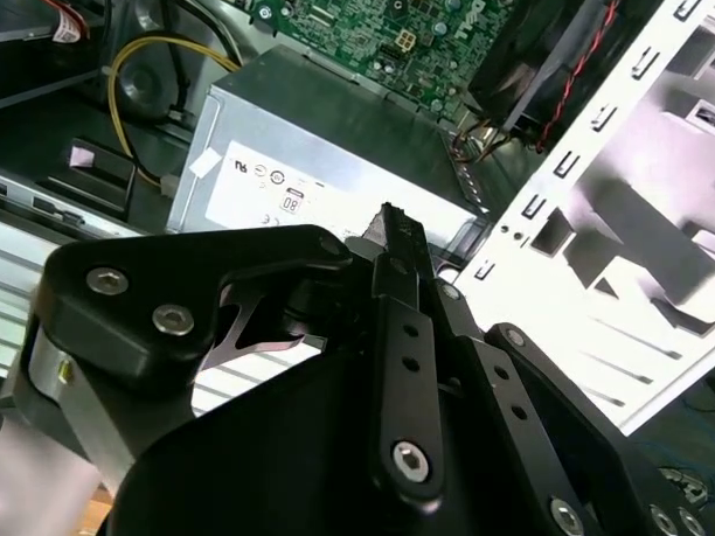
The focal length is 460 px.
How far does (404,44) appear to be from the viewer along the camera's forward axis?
0.303 metres

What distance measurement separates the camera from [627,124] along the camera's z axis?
339 mm

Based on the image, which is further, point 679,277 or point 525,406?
point 679,277

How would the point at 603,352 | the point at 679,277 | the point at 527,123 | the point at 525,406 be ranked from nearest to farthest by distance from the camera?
the point at 525,406 < the point at 527,123 < the point at 679,277 < the point at 603,352

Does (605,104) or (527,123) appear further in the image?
(527,123)

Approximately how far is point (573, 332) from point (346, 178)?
0.342 m

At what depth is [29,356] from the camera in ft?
0.268

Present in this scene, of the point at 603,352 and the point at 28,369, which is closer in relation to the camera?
the point at 28,369

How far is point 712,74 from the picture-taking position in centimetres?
31.8

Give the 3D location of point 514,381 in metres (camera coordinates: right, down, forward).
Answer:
(0.032, 0.023, 0.093)

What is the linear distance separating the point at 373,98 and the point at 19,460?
41.7 cm

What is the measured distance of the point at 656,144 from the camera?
0.346 metres

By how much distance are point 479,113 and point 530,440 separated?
9.82 inches

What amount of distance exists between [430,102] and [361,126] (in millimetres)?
102

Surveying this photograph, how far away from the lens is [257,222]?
226 mm

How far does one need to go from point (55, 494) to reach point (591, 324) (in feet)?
1.668

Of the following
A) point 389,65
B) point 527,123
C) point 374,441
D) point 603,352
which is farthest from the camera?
point 603,352

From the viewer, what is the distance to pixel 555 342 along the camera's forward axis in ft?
1.514

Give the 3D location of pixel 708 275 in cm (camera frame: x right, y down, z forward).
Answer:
(19.1, 0.4, 24.7)

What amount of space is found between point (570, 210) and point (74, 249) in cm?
37.8

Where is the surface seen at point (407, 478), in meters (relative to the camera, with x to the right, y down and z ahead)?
(0.007, 0.028, 0.061)

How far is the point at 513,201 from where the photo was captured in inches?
7.92

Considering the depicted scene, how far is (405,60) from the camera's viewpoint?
31.4 cm
